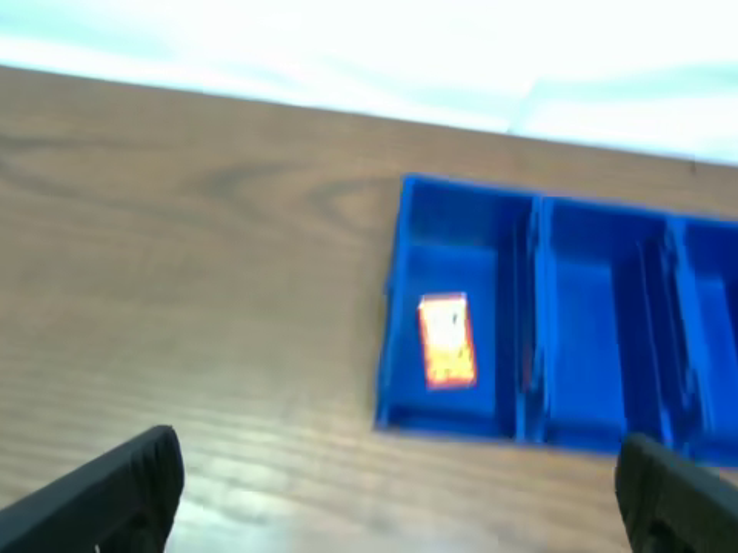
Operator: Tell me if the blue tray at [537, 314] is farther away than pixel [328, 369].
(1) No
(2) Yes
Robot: 1
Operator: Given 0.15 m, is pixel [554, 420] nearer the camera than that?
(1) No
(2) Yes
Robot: 1
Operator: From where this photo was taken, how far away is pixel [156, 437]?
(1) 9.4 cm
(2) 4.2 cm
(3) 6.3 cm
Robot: 1
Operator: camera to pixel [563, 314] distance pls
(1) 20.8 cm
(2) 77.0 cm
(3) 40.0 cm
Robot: 3
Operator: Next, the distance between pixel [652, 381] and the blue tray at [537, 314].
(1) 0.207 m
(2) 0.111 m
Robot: 2
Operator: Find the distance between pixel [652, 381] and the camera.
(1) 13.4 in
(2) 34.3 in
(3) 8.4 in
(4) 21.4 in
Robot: 1
